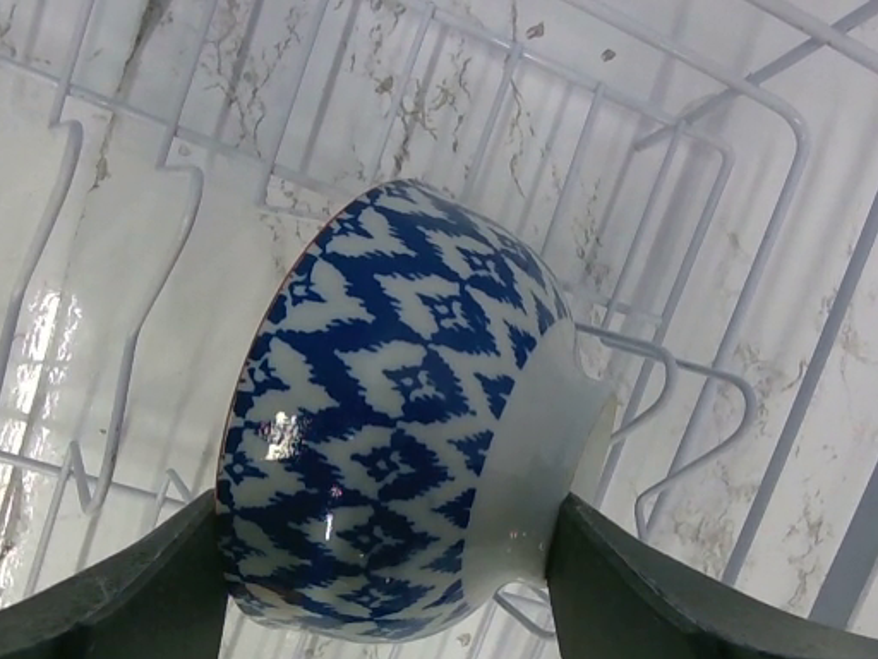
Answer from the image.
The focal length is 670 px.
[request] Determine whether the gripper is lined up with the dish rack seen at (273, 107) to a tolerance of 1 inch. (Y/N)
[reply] N
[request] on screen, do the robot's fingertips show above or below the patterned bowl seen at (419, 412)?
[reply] The robot's fingertips appear below the patterned bowl seen at (419, 412) in the picture.
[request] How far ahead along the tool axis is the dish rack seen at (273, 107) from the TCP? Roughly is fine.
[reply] 5 inches more.
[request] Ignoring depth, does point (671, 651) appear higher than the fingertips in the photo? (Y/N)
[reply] N.
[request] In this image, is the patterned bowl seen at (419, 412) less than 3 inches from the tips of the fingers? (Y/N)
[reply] Y
